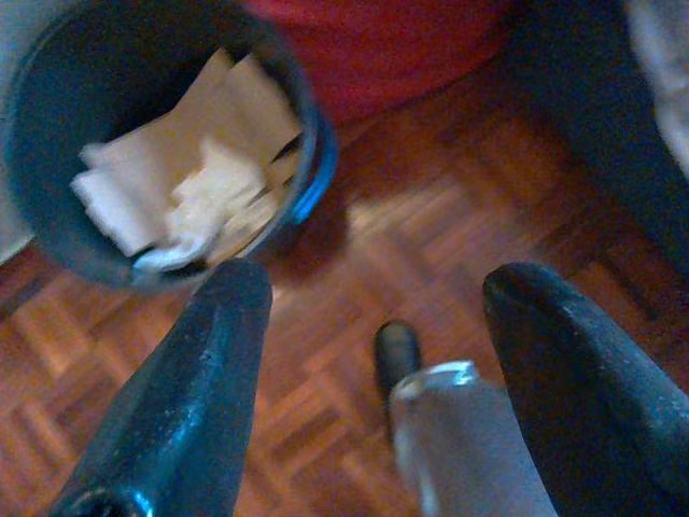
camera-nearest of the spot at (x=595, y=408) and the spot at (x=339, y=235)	The spot at (x=595, y=408).
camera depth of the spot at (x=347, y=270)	26.2 inches.
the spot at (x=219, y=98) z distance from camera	19.9 inches.
